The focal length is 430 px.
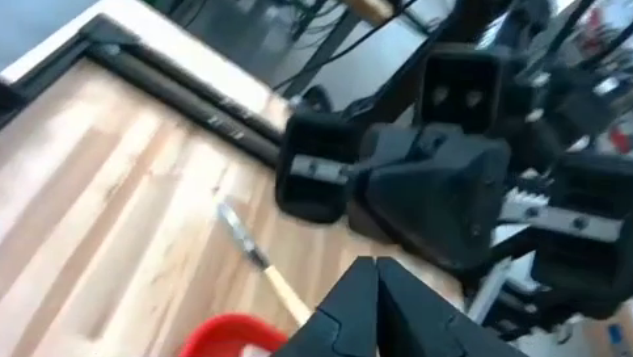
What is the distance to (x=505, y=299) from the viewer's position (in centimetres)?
82.9

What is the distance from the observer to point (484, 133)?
23.5 cm

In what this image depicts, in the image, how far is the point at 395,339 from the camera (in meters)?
0.079

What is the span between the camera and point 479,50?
0.235 meters

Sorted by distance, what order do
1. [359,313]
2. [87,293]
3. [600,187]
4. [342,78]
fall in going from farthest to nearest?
1. [342,78]
2. [87,293]
3. [600,187]
4. [359,313]

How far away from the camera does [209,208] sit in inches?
22.13

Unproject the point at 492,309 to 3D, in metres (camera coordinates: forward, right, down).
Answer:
(0.832, 0.360, 0.266)

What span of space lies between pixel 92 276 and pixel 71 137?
0.575 ft

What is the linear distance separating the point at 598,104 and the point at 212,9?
2282 millimetres

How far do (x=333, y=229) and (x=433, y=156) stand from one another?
496 mm

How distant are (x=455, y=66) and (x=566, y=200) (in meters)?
0.093

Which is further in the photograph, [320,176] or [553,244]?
[320,176]

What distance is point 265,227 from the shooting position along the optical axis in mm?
598

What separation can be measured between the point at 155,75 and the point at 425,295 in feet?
2.049

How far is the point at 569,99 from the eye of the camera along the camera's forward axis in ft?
0.861

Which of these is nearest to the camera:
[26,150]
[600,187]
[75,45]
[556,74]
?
[600,187]

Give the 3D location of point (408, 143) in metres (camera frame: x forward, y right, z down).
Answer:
(0.212, 0.046, -0.017)

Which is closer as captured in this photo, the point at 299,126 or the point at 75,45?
the point at 299,126

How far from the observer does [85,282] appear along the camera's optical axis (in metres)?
0.421

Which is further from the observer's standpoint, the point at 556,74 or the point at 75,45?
the point at 75,45

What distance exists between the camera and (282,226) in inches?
24.33

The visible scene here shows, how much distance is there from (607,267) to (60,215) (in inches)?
18.66

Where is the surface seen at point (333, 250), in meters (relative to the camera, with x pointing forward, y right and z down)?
(0.653, 0.027, 0.111)
